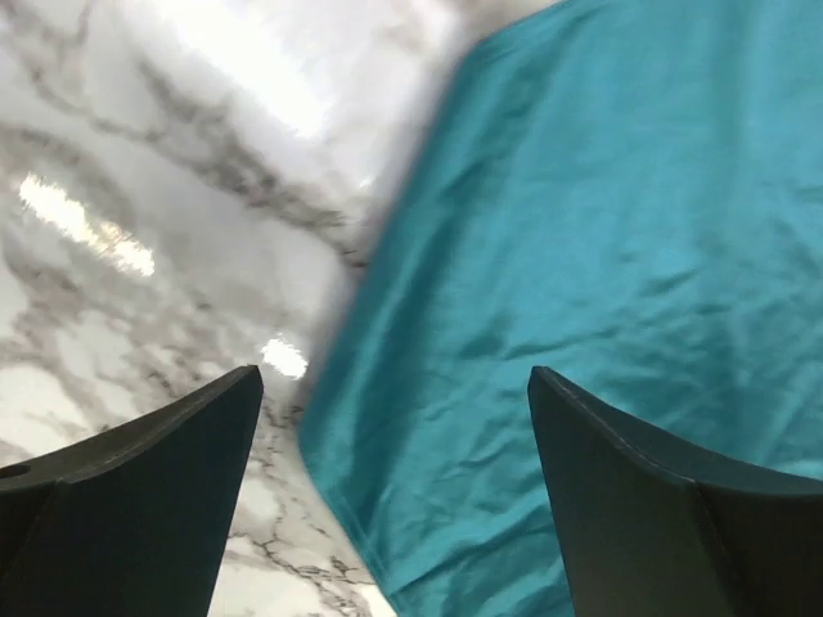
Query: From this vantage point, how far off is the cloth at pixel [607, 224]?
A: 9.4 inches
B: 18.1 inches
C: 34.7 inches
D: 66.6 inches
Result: A
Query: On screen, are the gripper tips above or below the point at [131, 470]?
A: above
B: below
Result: A
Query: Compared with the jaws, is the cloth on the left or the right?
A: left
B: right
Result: B
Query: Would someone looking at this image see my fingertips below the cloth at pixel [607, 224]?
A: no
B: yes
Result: B
